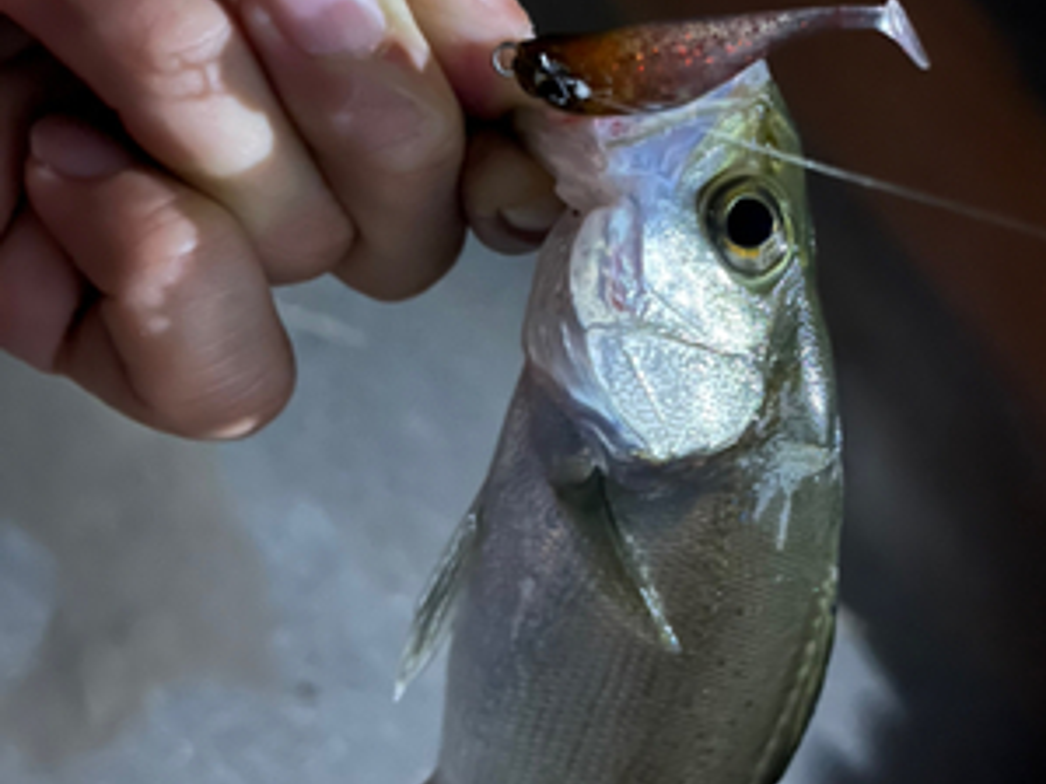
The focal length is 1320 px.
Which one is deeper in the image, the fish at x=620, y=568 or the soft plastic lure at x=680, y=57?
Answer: Of the soft plastic lure at x=680, y=57 and the fish at x=620, y=568, the more distant from the viewpoint is the fish.
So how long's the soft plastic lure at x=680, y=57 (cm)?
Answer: The overall length of the soft plastic lure at x=680, y=57 works out to 5.5 cm.
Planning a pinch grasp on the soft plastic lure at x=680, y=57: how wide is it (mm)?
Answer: To fit around the soft plastic lure at x=680, y=57, the fingers should spread 11 mm.
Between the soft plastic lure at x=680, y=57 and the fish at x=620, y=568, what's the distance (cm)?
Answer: distance from the soft plastic lure at x=680, y=57 to the fish at x=620, y=568 is roughly 9.4 cm
